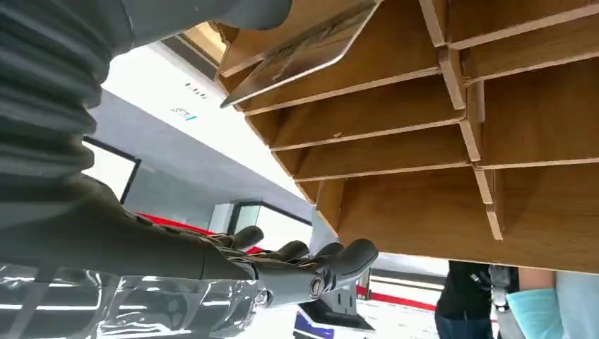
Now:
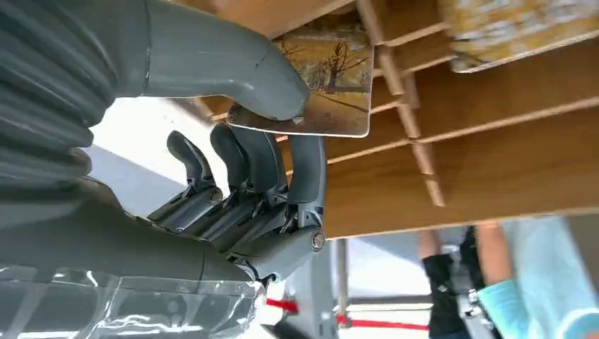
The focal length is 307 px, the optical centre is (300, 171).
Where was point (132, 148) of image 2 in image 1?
[160, 113]
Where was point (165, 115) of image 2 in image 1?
[190, 84]
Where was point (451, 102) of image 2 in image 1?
[526, 120]
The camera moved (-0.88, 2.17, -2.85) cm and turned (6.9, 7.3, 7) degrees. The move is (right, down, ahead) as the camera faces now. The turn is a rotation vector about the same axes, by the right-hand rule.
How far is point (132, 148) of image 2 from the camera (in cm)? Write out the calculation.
Match in image 1: (160, 113)
Lens distortion: small
Without the rotation = (160, 113) rotated by (-6.9, -7.3, -7) degrees = (108, 169)
Disparity in x = 108 - 132 = -24 px
Pixels from centre = 108 - 300 = -192 px
Depth = (focal length * move right - pixels from centre * move ahead) / disparity = (307 * (-0.88) - (-192) * (-2.85)) / (-24) = (-270.16 - 547.2) / (-24) = -817.36 / (-24) = 34.1 cm
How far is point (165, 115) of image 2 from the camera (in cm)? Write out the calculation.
Match in image 1: (190, 84)
Lens distortion: small
Without the rotation = (190, 84) rotated by (-6.9, -7.3, -7) degrees = (139, 136)
Disparity in x = 139 - 165 = -26 px
Pixels from centre = 139 - 300 = -161 px
Depth = (focal length * move right - pixels from centre * move ahead) / disparity = (307 * (-0.88) - (-161) * (-2.85)) / (-26) = (-270.16 - 458.85) / (-26) = -729.01 / (-26) = 28.0 cm
